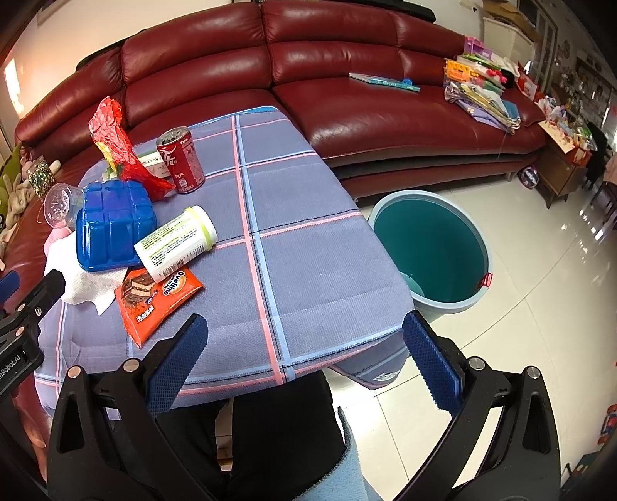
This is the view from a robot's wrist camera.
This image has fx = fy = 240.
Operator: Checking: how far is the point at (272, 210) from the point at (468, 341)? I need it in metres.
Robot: Approximately 0.763 metres.
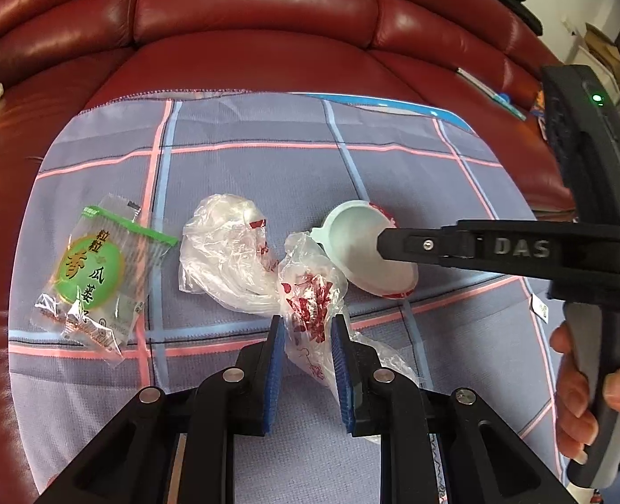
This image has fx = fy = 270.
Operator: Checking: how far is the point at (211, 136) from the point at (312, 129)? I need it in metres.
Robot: Approximately 0.097 metres.
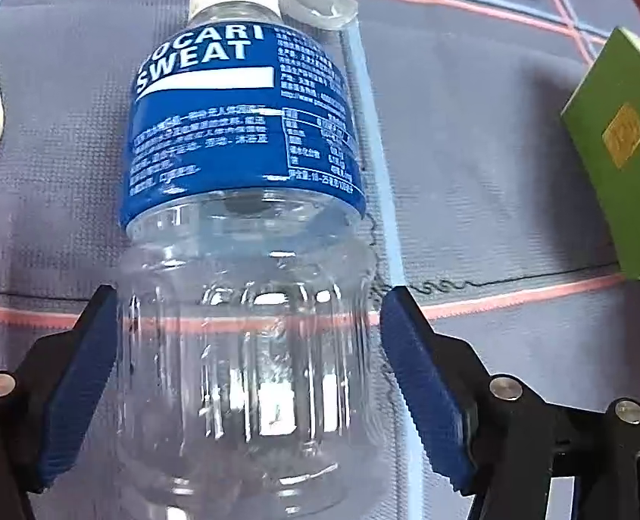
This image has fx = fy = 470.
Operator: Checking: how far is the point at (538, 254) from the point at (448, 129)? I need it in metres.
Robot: Approximately 0.066 metres.
